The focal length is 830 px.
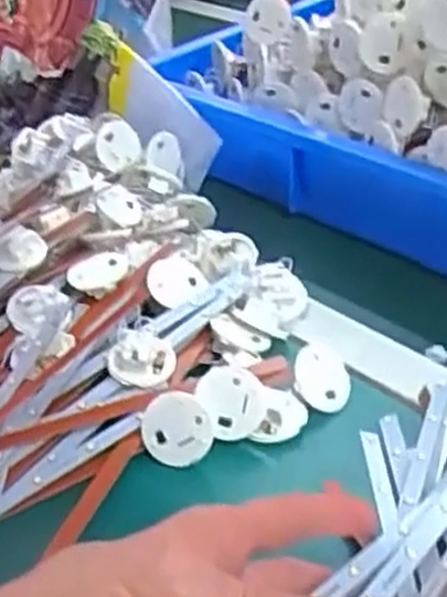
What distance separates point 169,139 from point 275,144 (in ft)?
0.275

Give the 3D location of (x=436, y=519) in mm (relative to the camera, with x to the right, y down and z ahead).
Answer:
(91, 95, 364)

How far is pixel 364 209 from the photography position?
24.29 inches

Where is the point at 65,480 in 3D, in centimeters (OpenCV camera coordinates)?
(-8.3, 9.5, 42.7)

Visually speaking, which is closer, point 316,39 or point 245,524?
point 245,524

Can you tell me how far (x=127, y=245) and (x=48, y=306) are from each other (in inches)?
2.95

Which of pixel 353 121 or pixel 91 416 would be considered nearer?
pixel 91 416

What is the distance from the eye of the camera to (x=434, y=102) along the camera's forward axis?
58.6 centimetres

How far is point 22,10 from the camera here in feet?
2.540

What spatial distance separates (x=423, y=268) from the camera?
607mm

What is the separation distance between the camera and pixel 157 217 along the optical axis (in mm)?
594

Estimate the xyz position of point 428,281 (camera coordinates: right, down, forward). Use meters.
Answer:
(0.144, -0.011, 0.606)

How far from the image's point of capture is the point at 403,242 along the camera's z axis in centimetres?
60.9

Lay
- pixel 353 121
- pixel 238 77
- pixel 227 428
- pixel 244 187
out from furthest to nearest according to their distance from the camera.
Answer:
pixel 238 77, pixel 244 187, pixel 353 121, pixel 227 428

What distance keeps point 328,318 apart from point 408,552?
0.231 m

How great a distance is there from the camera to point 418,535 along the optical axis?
0.355m

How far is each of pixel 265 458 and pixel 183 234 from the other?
0.196 metres

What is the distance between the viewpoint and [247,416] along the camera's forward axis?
17.90 inches

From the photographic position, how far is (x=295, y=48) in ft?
2.300

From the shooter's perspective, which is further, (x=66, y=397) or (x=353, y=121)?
(x=353, y=121)

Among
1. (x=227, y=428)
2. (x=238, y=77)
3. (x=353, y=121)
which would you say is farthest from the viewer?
(x=238, y=77)

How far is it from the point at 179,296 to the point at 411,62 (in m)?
0.237

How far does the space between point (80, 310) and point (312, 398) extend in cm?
15.5
